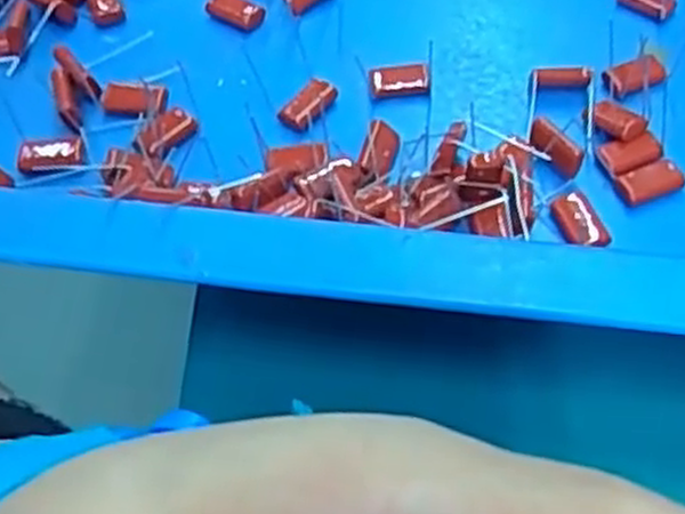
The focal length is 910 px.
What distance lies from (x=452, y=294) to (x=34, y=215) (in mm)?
83

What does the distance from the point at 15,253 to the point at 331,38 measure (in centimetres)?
11.8

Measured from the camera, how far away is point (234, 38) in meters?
0.26

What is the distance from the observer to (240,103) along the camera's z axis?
0.24 m

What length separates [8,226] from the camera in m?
0.18

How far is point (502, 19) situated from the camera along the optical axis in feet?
0.85

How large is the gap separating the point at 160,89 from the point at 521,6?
4.12 inches

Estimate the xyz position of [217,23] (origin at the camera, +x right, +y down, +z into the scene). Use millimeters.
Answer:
(-35, -66, 264)

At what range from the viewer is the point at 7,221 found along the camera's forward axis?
18.1 cm

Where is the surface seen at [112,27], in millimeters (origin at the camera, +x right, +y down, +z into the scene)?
(-65, -65, 269)

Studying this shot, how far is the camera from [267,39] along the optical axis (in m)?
0.26

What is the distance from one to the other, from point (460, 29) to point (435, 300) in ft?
0.38

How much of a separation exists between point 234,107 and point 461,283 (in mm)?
103

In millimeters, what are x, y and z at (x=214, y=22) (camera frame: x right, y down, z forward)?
(-36, -66, 264)

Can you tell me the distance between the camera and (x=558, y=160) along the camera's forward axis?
220 millimetres

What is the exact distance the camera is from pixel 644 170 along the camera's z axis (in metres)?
0.22

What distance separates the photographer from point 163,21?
26.8 cm

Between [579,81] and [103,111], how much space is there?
126 millimetres
